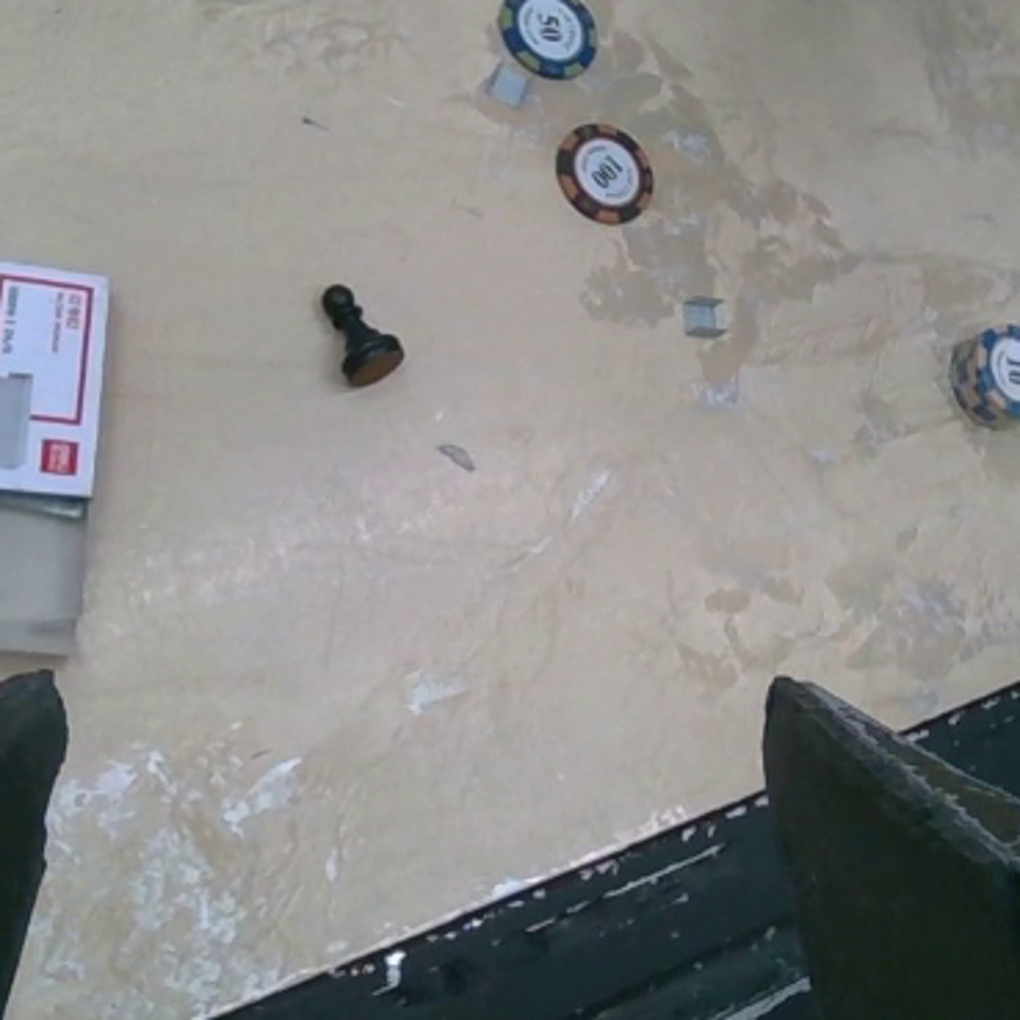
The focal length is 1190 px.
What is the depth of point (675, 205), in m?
0.456
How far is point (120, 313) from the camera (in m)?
0.367
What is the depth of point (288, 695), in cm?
36.3
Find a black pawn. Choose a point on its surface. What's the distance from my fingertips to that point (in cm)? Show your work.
Where the fingertips would meet: at (413, 700), depth: about 14.8 cm
Black pawn: at (374, 349), depth: about 37.8 cm
Ahead = object depth - fingertip depth = 37.8 - 14.8 = 23.0 cm
Right of the fingertips: about -2.5 cm
Down from the fingertips: about -7.4 cm
Straight-line distance = sqrt(ahead^2 + right^2 + down^2) = sqrt(23.0^2 + (-2.5)^2 + (-7.4)^2) = 24.3 cm
